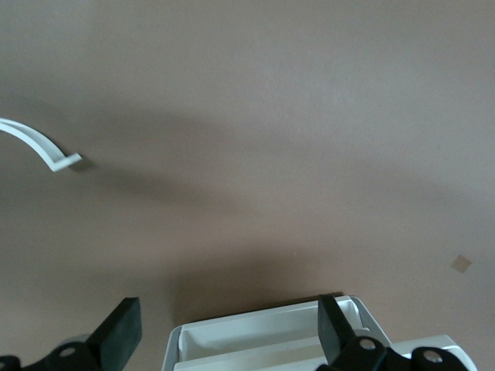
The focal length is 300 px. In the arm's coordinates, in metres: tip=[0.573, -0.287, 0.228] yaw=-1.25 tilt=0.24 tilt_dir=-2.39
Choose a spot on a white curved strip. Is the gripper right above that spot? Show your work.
White curved strip: pixel (57, 161)
Going straight down, the gripper lands at: (222, 183)
Offset right in the image ~ -0.186 m
Offset up in the image ~ 0.039 m
Image right, in the arm's axes = (cos(yaw), sin(yaw)) = (cos(-1.25), sin(-1.25)) = (0.315, -0.949)
Image up, in the arm's axes = (-sin(yaw), cos(yaw)) = (0.949, 0.315)
Move = offset right * image right + offset up * image up = -0.186 * (0.315, -0.949) + 0.039 * (0.949, 0.315) = (-0.022, 0.189) m
Goal = tip + move = (0.573, -0.287) + (-0.022, 0.189) = (0.551, -0.098) m
Length of the move = sqrt((-0.022)**2 + 0.189**2) = 0.190 m
Lined up (within 0.02 m)? 0.190 >= 0.02, so no
